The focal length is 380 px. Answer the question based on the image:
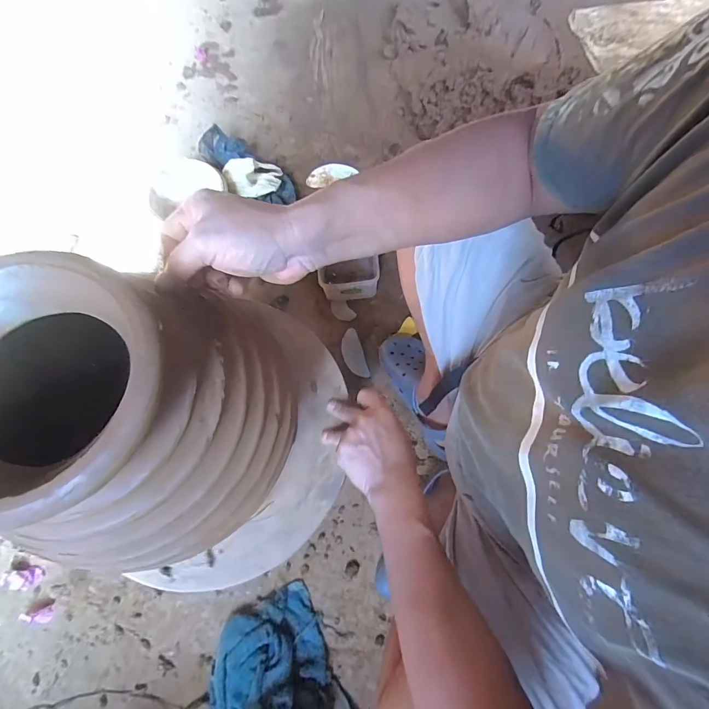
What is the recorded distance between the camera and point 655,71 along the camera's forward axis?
22.8cm

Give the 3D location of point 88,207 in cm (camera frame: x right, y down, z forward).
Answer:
(-91.9, -50.9, 131.2)

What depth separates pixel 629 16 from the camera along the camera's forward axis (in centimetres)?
110.4

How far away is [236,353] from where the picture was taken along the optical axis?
1.055 ft

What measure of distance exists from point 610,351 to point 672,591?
122 millimetres

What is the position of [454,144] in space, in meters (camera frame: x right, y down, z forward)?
(0.087, -0.183, 0.330)

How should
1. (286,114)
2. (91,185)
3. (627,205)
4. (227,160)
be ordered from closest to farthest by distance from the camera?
(627,205) < (227,160) < (286,114) < (91,185)

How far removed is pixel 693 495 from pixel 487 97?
0.96 meters

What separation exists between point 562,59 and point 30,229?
1.83m

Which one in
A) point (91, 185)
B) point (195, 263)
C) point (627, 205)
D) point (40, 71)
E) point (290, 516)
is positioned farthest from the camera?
point (40, 71)

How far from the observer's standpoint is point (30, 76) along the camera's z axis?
5.053 ft

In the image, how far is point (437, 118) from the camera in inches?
35.90

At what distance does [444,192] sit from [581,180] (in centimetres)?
10.3

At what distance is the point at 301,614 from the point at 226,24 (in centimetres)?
157.3

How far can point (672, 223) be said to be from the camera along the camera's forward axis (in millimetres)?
202

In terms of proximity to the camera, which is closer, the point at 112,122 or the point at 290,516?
the point at 290,516

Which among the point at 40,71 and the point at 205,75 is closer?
the point at 205,75

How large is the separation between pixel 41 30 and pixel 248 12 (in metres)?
0.96

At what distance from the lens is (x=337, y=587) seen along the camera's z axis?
0.72m

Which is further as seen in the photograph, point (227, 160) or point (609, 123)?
point (227, 160)

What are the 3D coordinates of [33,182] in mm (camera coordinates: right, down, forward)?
(-1212, -647, 1433)

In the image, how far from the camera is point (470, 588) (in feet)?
1.45

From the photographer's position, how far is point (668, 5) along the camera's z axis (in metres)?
1.10
